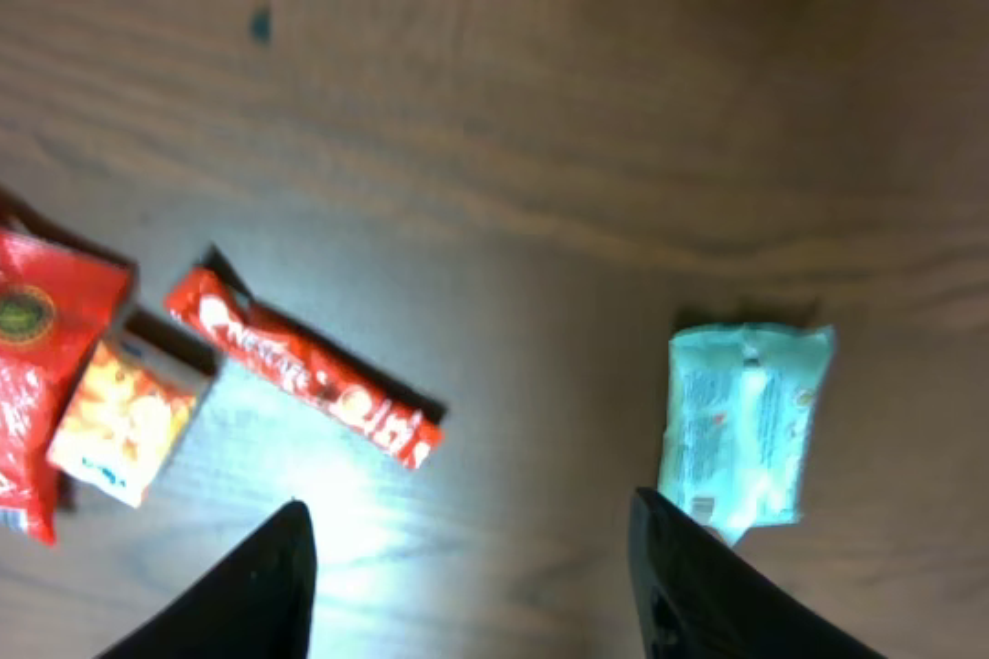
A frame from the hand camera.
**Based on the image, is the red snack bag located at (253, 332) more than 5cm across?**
no

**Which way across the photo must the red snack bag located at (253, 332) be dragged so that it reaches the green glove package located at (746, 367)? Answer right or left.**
right

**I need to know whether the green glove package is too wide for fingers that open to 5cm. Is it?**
yes

